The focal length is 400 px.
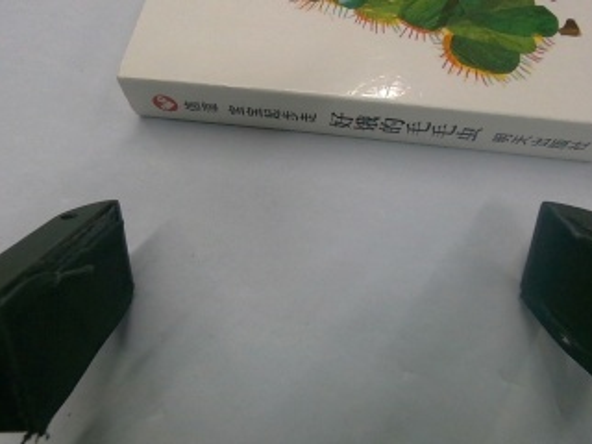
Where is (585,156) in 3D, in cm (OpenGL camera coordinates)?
(7.8, 1.8, -10.6)

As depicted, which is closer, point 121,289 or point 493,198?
point 121,289

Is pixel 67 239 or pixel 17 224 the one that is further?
pixel 17 224

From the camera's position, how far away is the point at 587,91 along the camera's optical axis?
3.90 inches

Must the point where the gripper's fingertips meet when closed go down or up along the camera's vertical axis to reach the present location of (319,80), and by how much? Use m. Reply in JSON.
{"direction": "up", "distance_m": 0.037}

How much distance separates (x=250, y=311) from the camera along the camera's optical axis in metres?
0.094

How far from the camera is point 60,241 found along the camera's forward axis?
65mm

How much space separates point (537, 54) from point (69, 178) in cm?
12.8

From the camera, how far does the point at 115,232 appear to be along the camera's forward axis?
0.078 meters

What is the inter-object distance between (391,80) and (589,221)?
5.4cm

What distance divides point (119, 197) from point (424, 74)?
0.278 feet

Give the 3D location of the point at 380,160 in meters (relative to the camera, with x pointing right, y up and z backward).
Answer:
(0.023, 0.017, -0.110)

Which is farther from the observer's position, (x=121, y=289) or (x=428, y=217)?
(x=428, y=217)

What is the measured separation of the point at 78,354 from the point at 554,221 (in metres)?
0.089

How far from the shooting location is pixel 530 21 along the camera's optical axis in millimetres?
108

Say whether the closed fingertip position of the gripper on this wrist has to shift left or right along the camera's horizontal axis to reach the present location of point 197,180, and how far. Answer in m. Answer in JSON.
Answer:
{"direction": "left", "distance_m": 0.038}

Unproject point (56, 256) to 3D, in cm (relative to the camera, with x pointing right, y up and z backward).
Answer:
(-3.8, -0.5, -6.3)

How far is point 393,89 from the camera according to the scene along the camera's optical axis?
0.099 metres

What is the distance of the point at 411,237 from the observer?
101mm

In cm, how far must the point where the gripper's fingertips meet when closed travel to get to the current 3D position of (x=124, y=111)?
6.9

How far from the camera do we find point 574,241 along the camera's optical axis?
0.227 feet

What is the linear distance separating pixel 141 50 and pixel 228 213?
0.157 ft

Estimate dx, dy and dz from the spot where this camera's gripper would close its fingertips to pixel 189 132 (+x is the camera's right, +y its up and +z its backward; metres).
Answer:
(-0.041, 0.027, -0.002)

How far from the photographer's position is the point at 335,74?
101 millimetres

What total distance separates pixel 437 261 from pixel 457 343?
2.0 cm
